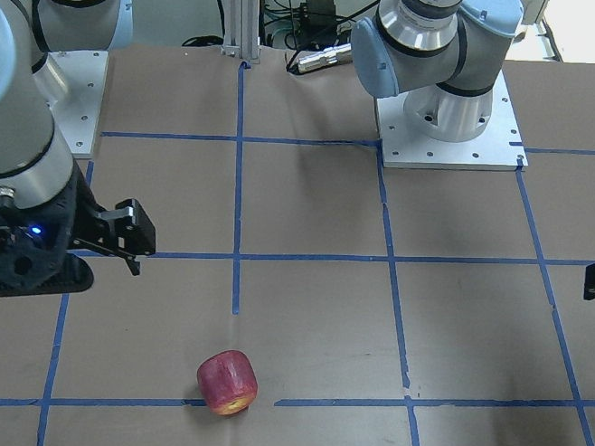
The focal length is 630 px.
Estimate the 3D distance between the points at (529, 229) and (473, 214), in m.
0.094
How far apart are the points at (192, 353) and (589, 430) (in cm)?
55.5
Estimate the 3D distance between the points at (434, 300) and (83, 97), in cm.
69.8
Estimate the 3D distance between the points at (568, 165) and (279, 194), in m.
0.510
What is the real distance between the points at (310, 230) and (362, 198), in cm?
11.2
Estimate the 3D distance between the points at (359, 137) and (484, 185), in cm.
22.8
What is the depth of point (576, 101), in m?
1.175
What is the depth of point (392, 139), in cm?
109.0
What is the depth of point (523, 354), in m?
0.908
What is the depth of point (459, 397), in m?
0.871
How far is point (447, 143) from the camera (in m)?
1.090
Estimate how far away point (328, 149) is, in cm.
109.2
